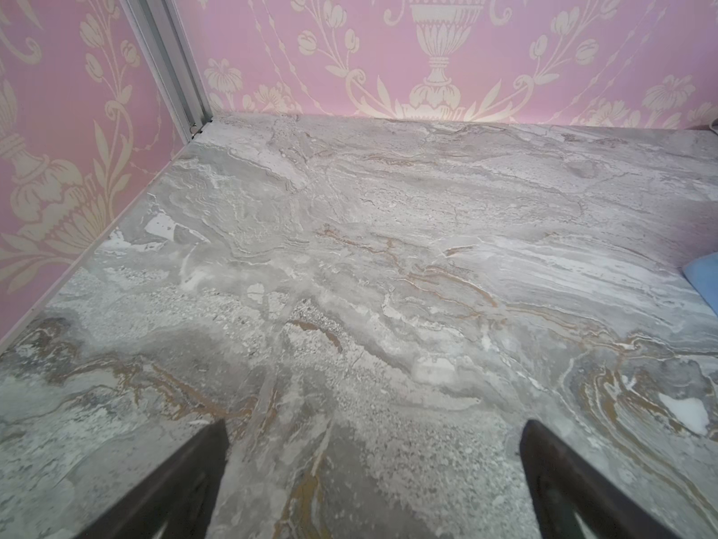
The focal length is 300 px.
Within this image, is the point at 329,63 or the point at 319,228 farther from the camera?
the point at 329,63

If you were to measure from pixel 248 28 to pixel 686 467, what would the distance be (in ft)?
1.652

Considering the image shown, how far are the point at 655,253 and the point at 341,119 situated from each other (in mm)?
329

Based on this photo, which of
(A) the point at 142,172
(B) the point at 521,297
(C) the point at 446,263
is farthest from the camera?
(A) the point at 142,172

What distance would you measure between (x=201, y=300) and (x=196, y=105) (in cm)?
32.0

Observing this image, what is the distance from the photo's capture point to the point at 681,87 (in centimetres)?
33.7

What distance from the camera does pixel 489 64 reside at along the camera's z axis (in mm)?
349

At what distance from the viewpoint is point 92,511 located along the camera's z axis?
13.6cm

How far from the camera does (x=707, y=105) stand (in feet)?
1.134

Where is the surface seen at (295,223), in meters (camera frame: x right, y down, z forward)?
(-0.051, -0.035, 0.250)

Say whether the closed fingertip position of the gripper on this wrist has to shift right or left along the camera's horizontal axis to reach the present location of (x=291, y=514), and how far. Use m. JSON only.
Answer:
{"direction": "left", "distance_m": 0.032}

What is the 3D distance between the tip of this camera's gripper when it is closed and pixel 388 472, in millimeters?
59

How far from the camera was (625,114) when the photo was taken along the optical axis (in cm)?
36.6

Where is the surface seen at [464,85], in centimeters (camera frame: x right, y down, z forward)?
(13.2, -21.5, 36.7)

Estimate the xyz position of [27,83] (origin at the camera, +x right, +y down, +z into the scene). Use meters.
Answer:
(-0.263, -0.139, 0.252)

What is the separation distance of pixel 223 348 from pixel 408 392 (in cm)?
10.9

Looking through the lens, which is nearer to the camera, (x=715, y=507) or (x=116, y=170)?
(x=715, y=507)

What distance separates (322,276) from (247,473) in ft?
0.369

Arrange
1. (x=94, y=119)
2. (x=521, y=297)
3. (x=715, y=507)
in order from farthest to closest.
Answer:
1. (x=94, y=119)
2. (x=521, y=297)
3. (x=715, y=507)

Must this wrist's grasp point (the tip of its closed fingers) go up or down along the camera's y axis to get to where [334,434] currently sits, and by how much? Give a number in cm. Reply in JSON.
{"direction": "down", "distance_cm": 2.6}

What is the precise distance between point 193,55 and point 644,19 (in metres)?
0.518

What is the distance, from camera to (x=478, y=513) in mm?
128

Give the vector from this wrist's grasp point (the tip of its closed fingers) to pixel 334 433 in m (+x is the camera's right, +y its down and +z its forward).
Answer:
(-0.016, 0.026, 0.056)

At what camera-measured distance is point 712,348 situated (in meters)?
0.169

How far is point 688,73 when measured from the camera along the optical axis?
327 mm

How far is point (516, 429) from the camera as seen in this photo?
0.485 ft
